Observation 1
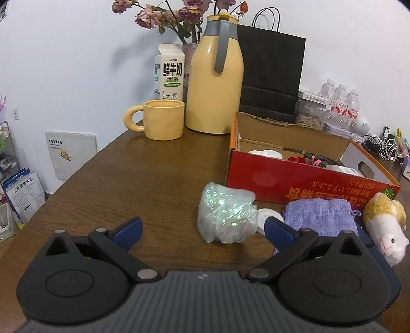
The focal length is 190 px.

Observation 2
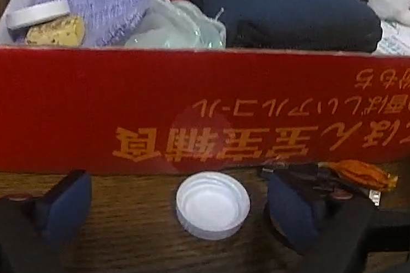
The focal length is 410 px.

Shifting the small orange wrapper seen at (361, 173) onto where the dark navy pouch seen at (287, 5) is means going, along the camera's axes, 4.0 cm left, 7.6 cm up and 0.8 cm back.
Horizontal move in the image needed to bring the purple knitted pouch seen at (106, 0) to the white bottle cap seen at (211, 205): right.
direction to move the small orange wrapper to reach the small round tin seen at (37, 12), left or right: left
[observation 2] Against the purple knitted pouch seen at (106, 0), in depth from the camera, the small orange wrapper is closer.
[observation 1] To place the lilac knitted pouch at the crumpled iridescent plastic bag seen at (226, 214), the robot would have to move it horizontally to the left in the image.
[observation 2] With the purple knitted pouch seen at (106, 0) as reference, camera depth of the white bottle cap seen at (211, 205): closer.
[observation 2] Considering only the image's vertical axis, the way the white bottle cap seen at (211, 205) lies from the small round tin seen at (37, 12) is down.
